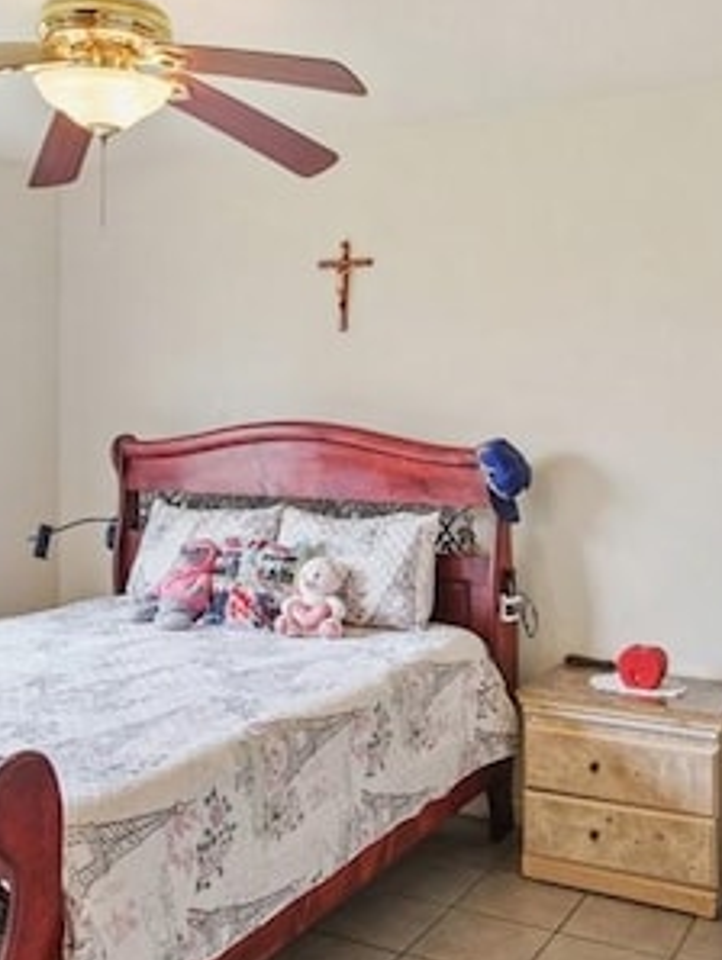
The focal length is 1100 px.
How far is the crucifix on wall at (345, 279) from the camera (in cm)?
425.8
